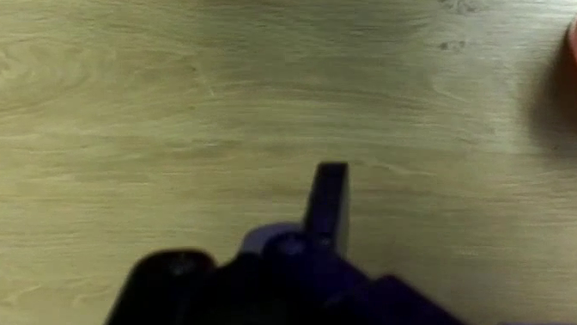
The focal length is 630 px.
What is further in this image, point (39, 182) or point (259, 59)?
point (39, 182)

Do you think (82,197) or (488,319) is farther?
(82,197)

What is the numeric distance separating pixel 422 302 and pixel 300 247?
3.1cm

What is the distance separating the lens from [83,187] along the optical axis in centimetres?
47.6

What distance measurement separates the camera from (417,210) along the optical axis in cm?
41.5

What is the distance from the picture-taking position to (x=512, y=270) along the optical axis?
1.328 feet

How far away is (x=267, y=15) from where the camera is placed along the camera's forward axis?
42.1 centimetres

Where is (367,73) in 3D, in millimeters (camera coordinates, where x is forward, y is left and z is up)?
(410, -52, 59)

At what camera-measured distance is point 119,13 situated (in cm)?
44.8

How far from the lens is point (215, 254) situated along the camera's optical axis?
18.01 inches

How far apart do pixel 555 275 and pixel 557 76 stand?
13.1cm

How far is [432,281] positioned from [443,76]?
5.43 inches

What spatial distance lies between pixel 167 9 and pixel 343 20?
0.396 feet

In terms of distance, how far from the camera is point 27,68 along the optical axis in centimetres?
47.3

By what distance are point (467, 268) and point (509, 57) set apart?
14.3cm

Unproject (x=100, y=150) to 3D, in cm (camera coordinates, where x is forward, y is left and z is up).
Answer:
(46.8, 13.0, 0.9)

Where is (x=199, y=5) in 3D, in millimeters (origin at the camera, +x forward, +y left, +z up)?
(432, 58, 106)

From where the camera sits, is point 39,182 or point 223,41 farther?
point 39,182

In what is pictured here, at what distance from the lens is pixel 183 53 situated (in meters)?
0.441

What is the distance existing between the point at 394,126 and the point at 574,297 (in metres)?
0.164

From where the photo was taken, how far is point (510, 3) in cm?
37.8
